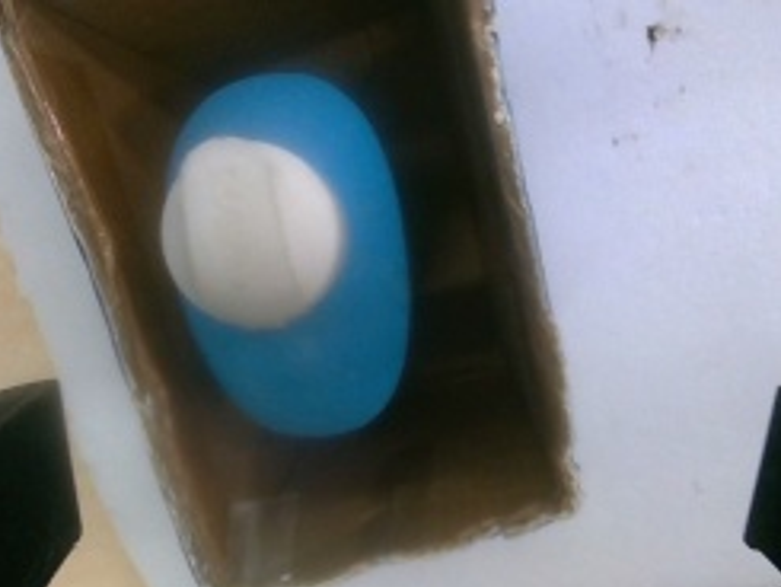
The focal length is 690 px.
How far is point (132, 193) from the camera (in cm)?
18.4
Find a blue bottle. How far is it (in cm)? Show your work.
Pixel: (345, 339)
Edges: (261, 73), (309, 434)
Apparent size = √((309 − 261)² + (434 − 73)²) = 364 px
Physical size ≈ 8.1 cm
Depth = focal length × physical size ÷ apparent size = 690 × 8.1 ÷ 364 = 15.4 cm
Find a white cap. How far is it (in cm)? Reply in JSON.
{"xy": [253, 234], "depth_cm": 11.7}
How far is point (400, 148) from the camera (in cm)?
29.9
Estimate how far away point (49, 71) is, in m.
0.16
